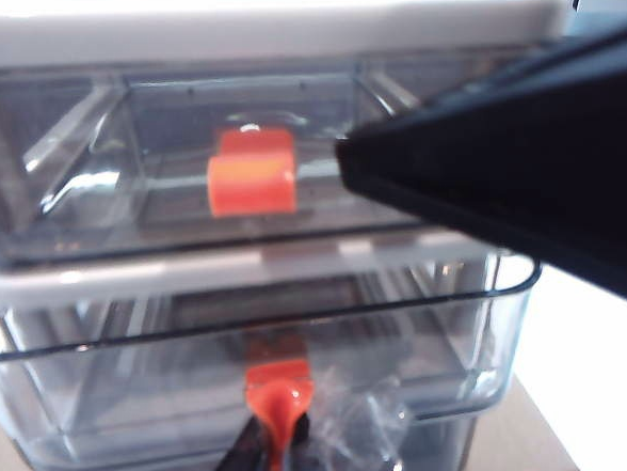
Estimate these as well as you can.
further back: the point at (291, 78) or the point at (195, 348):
The point at (195, 348).
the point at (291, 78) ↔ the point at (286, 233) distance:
0.03 m.
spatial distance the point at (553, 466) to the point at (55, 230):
0.18 m.
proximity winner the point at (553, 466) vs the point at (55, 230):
The point at (55, 230).
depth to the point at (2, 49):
0.09 m.
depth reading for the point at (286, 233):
0.11 m.
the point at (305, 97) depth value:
0.10 m.
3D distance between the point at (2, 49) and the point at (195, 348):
0.07 m.
